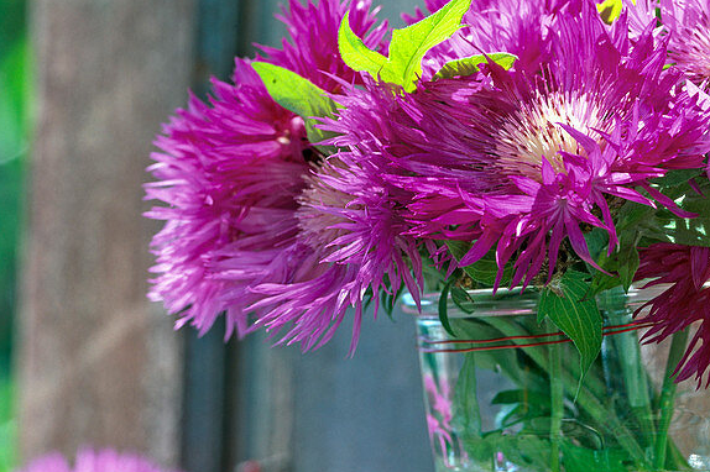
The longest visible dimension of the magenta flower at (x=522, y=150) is 70 millimeters.
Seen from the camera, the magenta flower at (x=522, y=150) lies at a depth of 385 millimeters.
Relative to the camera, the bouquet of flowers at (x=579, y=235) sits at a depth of 378 millimeters.
